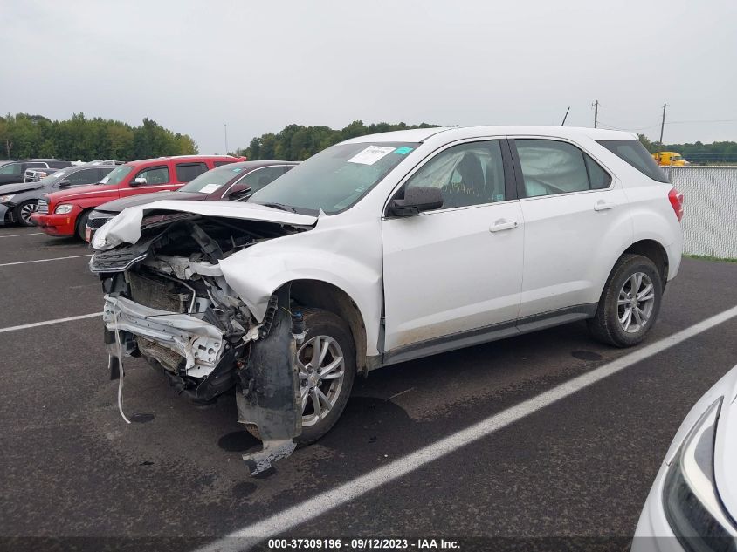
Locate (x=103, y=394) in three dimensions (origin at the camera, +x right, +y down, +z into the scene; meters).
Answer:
(-1.93, 0.87, 4.26)

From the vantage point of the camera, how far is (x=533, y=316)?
450 cm

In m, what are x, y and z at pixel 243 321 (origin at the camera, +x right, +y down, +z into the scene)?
(-0.69, 0.25, 3.20)

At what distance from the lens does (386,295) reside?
12.1ft

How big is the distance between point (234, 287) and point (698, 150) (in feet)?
204

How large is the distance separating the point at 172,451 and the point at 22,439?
0.98 metres

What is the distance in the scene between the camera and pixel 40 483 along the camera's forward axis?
3112mm

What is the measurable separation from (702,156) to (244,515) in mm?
58587

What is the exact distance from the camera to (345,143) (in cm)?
483

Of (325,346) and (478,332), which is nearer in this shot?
(325,346)

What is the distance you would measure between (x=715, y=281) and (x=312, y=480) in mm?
7139

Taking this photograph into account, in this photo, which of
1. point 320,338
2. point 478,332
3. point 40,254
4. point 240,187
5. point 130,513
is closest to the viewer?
point 130,513

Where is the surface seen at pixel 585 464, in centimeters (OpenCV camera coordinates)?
(121, 105, 325)

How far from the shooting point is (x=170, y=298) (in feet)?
11.7

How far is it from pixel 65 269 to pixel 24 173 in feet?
47.5

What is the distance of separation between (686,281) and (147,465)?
24.3ft

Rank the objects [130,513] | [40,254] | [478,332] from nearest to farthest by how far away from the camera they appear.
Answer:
[130,513], [478,332], [40,254]

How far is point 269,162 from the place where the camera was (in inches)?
391

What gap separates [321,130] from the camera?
39.0 m

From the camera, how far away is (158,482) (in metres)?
3.12

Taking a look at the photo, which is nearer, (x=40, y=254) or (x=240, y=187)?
(x=240, y=187)

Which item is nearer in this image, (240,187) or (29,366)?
(29,366)

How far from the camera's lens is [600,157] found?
4.91 meters
